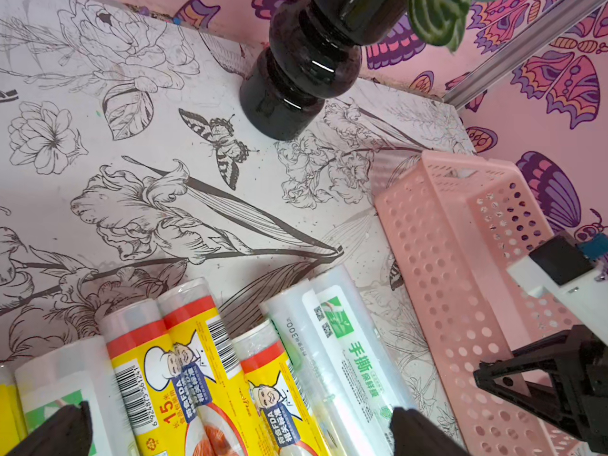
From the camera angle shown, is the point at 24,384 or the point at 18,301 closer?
the point at 24,384

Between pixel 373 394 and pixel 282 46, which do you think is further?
pixel 282 46

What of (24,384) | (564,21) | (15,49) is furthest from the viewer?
(564,21)

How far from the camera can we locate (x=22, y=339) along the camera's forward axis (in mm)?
170

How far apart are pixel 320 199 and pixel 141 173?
0.676 feet

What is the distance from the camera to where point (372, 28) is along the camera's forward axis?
290mm

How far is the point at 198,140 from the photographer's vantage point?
0.317 m

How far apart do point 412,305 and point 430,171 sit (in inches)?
5.84

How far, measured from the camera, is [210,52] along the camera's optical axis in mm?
381

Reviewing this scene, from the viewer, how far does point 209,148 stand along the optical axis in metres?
0.322

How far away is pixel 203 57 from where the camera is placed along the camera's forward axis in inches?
14.56

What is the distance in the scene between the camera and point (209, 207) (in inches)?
11.57

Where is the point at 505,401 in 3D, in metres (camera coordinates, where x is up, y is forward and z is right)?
(-0.157, 0.345, 0.188)

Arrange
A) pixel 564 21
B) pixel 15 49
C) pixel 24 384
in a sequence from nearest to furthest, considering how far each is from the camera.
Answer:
pixel 24 384, pixel 15 49, pixel 564 21

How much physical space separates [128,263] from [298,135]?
0.815 feet

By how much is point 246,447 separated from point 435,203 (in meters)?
0.305

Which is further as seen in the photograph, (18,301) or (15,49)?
(15,49)

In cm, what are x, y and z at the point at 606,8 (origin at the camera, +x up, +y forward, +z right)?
(32.5, 63.4, 46.9)

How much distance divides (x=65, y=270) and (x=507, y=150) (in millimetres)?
791

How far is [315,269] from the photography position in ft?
1.131

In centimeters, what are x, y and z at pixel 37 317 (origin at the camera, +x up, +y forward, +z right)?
(-5.5, 17.9, -17.5)

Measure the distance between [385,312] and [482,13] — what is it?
1.671 feet

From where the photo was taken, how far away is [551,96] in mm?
684
